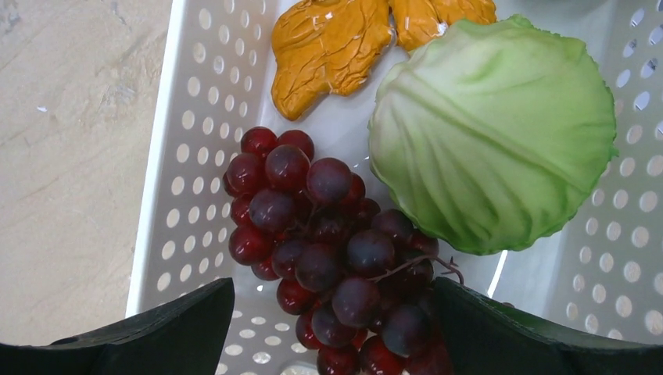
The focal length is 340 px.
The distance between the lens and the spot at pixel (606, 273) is 153 mm.
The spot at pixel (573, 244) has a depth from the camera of 180 mm.
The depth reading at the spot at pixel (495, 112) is 113 mm.
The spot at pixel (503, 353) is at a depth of 85 mm.
